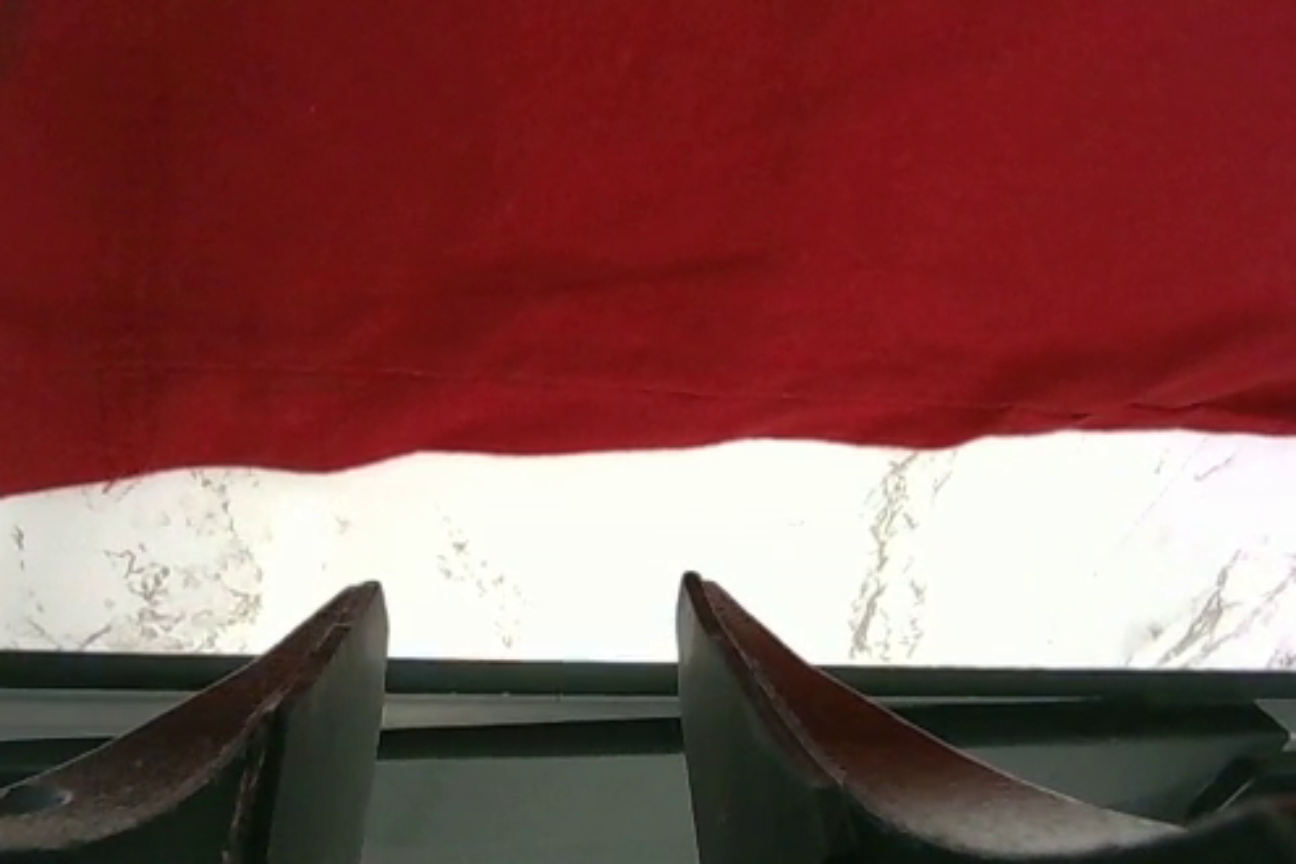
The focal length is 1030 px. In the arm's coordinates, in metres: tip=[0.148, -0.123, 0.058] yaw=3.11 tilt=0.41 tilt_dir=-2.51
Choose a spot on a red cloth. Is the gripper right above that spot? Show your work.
Red cloth: pixel (325, 161)
Where the gripper would land: (436, 425)
Error right in the picture ≈ -0.014 m
Error up in the picture ≈ 0.051 m
Picture right, in the arm's axes = (cos(yaw), sin(yaw)) = (cos(3.11), sin(3.11)) = (-1.000, 0.032)
Picture up, in the arm's axes = (-sin(yaw), cos(yaw)) = (-0.032, -1.000)
Move = error right × picture right + error up × picture up = -0.014 × (-1.000, 0.032) + 0.051 × (-0.032, -1.000) = (0.012, -0.051) m
Goal = tip + move = (0.148, -0.123) + (0.012, -0.051) = (0.160, -0.174) m
Length of the move = √(0.012² + (-0.051)²) = 0.052 m
Lined up (within 0.02 m)? 0.052 ≥ 0.02, so no
